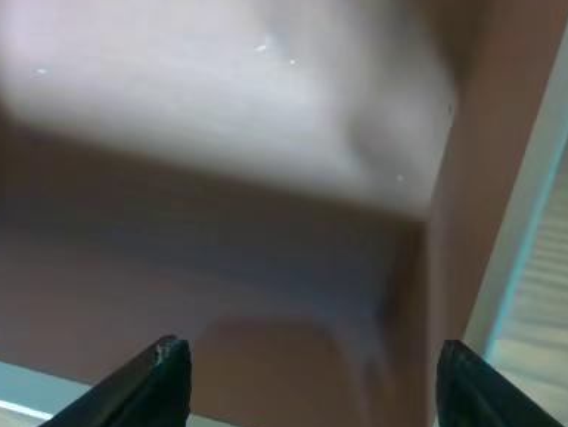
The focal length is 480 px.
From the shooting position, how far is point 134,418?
7.1 centimetres

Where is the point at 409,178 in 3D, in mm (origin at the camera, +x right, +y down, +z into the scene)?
(47, -13, 175)

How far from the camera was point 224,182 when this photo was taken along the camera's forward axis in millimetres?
187

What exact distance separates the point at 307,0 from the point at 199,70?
0.046 metres

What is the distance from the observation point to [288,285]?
0.636 ft

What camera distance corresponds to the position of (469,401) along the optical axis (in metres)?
0.075

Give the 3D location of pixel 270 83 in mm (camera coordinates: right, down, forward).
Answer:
(-5, -47, 174)

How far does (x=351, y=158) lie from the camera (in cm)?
17.7

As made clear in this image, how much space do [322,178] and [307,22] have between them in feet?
0.183

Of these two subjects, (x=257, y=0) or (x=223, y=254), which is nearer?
(x=257, y=0)

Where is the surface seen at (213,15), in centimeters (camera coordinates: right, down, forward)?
(-2.5, -7.1, 17.1)

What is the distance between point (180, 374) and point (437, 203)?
108mm

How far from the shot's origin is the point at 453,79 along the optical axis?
164mm

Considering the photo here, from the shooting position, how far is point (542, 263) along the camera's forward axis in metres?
0.176

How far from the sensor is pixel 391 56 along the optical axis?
16.5cm

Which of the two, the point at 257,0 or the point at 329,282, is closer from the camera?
the point at 257,0

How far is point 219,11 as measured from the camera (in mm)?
170

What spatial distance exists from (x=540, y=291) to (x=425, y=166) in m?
0.067

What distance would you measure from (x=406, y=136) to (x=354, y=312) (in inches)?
2.82

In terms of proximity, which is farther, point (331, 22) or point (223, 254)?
point (223, 254)

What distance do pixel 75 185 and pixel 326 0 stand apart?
0.402 feet
